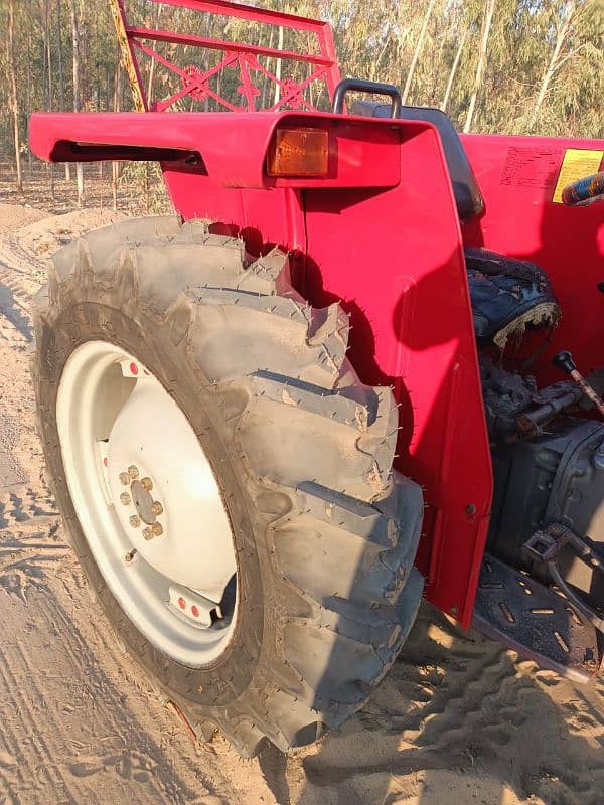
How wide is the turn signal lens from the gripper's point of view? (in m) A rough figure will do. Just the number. 0.1
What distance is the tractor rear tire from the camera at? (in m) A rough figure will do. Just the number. 1.7
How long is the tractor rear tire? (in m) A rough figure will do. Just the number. 1.1
